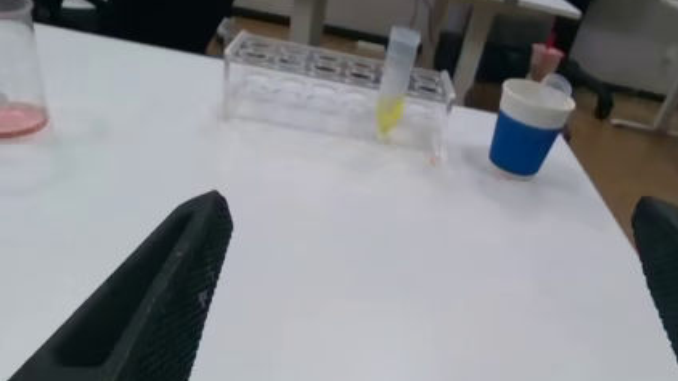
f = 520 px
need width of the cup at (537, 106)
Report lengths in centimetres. 6.6
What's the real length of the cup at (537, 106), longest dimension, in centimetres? 9.8
